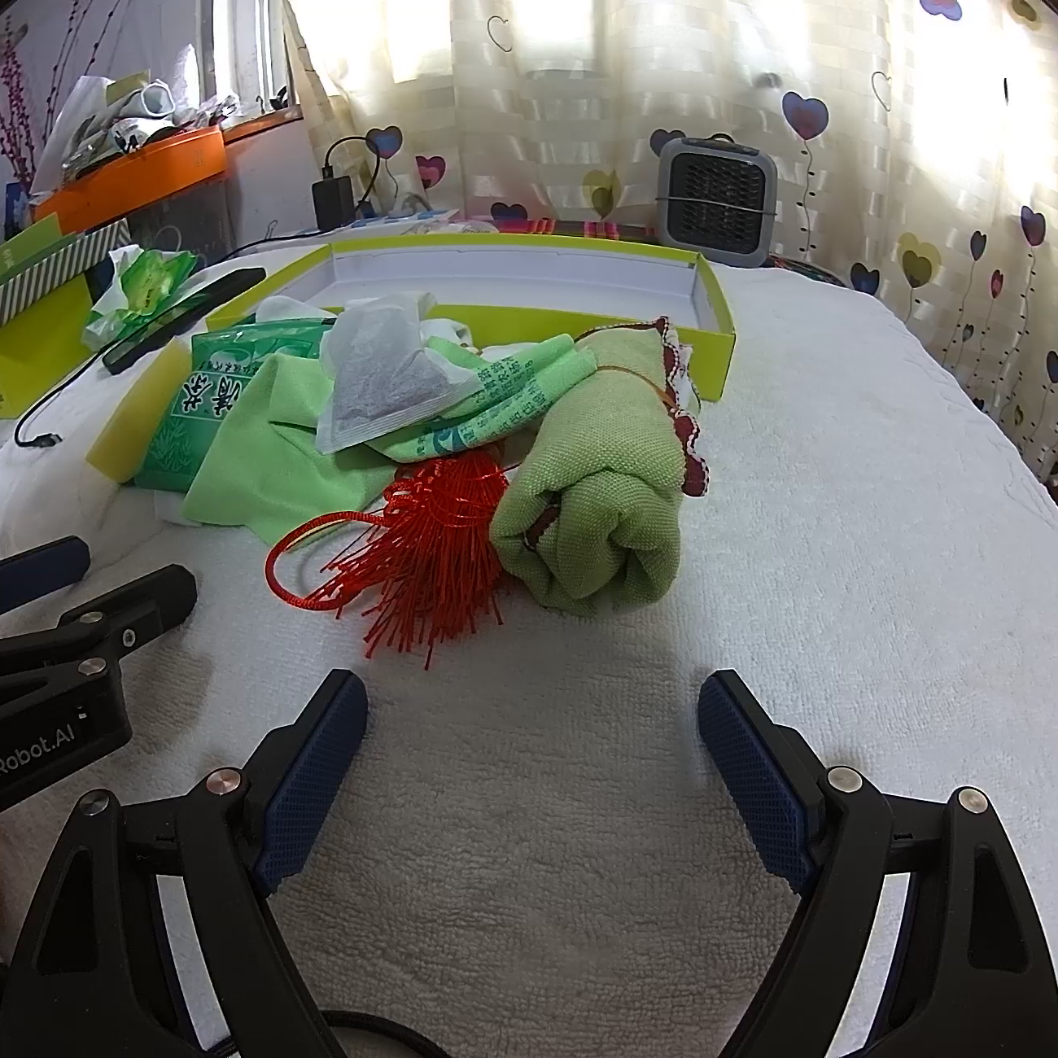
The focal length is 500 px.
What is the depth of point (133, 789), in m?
0.09
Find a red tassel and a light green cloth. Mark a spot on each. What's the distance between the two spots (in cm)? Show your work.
Red tassel: at (425, 548), depth: about 13.0 cm
Light green cloth: at (605, 461), depth: about 10.1 cm
Difference in the image plane: about 4.7 cm
Depth difference = 13.0 - 10.1 = 2.9 cm
Straight-line distance = sqrt(difference in the image plane^2 + depth difference^2) = sqrt(4.7^2 + 2.9^2) = 5.5 cm
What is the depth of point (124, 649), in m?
0.10
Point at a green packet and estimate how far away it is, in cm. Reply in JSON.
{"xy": [226, 358], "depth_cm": 15.4}
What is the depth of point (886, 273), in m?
0.45
